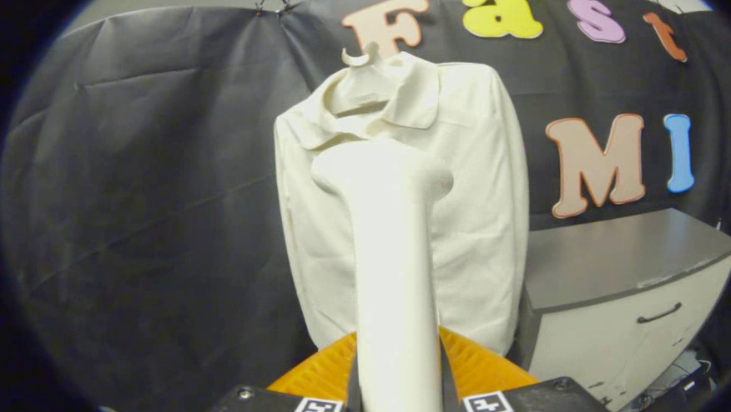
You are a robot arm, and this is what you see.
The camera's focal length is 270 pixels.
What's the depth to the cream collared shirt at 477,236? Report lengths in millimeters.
347 mm
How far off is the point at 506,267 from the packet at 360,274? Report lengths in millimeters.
I can't see the packet here.
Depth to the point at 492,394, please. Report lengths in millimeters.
58 mm
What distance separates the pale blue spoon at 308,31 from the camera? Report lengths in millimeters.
I can't answer that: there isn't a pale blue spoon in the photo.
